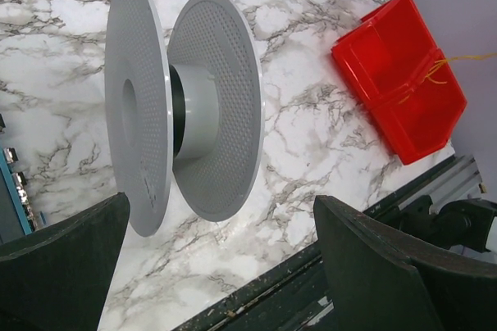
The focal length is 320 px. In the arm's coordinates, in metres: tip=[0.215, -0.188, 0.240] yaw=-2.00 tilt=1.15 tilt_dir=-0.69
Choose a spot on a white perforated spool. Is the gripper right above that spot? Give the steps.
White perforated spool: pixel (212, 38)
Where the gripper would land: (125, 219)
Offset right in the image ≈ 0.027 m
Offset up in the image ≈ 0.138 m
Image right, in the arm's axes = (cos(yaw), sin(yaw)) = (cos(-2.00), sin(-2.00)) = (-0.416, -0.909)
Image up, in the arm's axes = (-sin(yaw), cos(yaw)) = (0.909, -0.416)
Move = offset right × image right + offset up × image up = 0.027 × (-0.416, -0.909) + 0.138 × (0.909, -0.416) = (0.114, -0.082) m
Goal = tip + move = (0.215, -0.188) + (0.114, -0.082) = (0.329, -0.270) m
Distance to move = √(0.114² + (-0.082)²) = 0.140 m
Lined up (within 0.02 m)? 0.140 ≥ 0.02, so no
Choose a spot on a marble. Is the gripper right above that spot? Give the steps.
Marble: pixel (40, 14)
Where the gripper would land: (125, 219)
Offset right in the image ≈ -0.102 m
Offset up in the image ≈ 0.209 m
Image right, in the arm's axes = (cos(yaw), sin(yaw)) = (cos(-2.00), sin(-2.00)) = (-0.416, -0.909)
Image up, in the arm's axes = (-sin(yaw), cos(yaw)) = (0.909, -0.416)
Move = offset right × image right + offset up × image up = -0.102 × (-0.416, -0.909) + 0.209 × (0.909, -0.416) = (0.232, 0.006) m
Goal = tip + move = (0.215, -0.188) + (0.232, 0.006) = (0.447, -0.182) m
Distance to move = √(0.232² + 0.006²) = 0.232 m
Lined up (within 0.02 m)? 0.232 ≥ 0.02, so no
